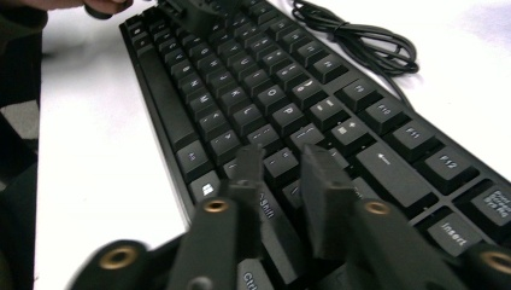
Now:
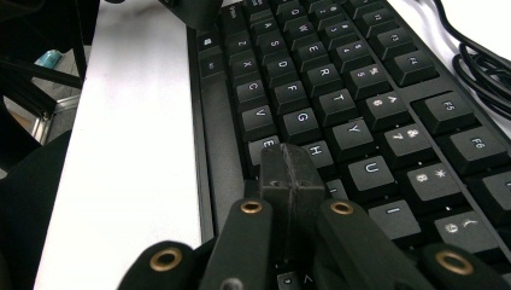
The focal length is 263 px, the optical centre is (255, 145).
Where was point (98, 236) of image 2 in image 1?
[81, 160]
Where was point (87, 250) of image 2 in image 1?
[75, 170]
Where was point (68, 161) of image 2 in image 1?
[43, 131]
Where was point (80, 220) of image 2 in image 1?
[64, 157]
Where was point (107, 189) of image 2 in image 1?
[81, 135]
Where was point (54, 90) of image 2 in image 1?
out of view
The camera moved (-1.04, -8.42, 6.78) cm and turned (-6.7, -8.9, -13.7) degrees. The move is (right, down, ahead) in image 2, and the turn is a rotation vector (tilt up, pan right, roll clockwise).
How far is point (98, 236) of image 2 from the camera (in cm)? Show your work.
In image 1: (81, 160)
Lens distortion: small
Corrected for the turn = (81, 160) rotated by (6.7, 8.9, 13.7) degrees = (138, 96)
Parallax in y = 96 - 236 = -140 px
Pixels from centre = 96 - 145 = -49 px
Depth = (focal length * move down - pixels from centre * move ahead) / parallax = (263 * (-8.42) - (-49) * 6.78) / (-140) = (-2214.46 - (-332.22)) / (-140) = -1882.24 / (-140) = 13.4 cm
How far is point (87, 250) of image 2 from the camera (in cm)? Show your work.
In image 1: (75, 170)
Lens distortion: small
Corrected for the turn = (75, 170) rotated by (6.7, 8.9, 13.7) degrees = (131, 103)
Parallax in y = 103 - 250 = -147 px
Pixels from centre = 103 - 145 = -42 px
Depth = (focal length * move down - pixels from centre * move ahead) / parallax = (263 * (-8.42) - (-42) * 6.78) / (-147) = (-2214.46 - (-284.76)) / (-147) = -1929.7 / (-147) = 13.1 cm
